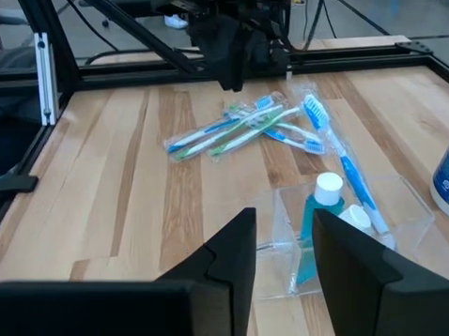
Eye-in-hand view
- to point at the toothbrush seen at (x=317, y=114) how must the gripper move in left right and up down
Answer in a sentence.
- To line the gripper up with the toothbrush seen at (x=317, y=114), it should move 4 centimetres to the right and 1 centimetre up.
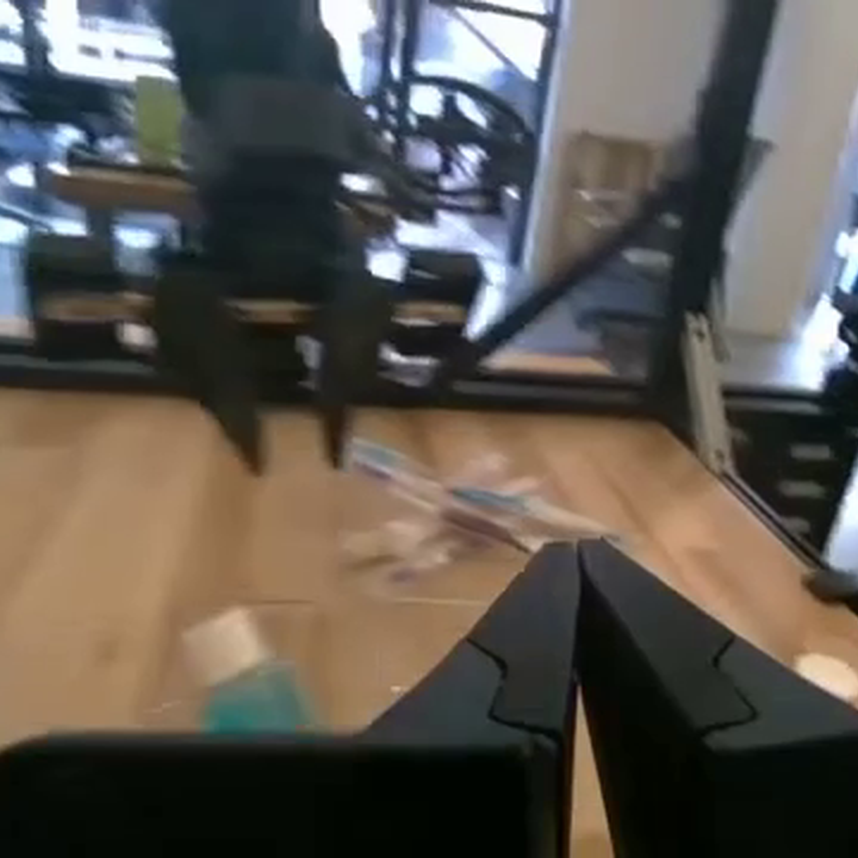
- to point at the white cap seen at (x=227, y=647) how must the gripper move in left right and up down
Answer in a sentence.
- To line the gripper up with the white cap seen at (x=227, y=647), it should move 15 centimetres to the left and 17 centimetres down.
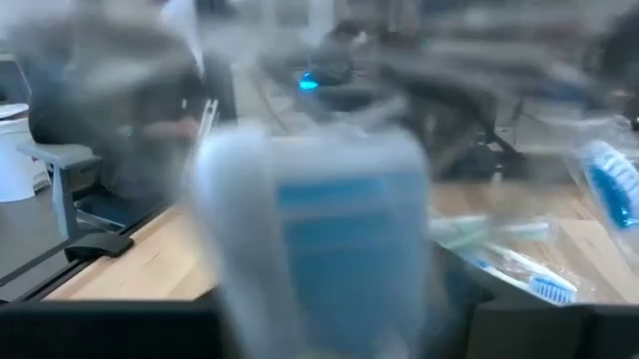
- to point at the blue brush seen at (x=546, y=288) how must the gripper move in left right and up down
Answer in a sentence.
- To line the gripper up with the blue brush seen at (x=546, y=288), it should move 16 centimetres to the right and 10 centimetres down.
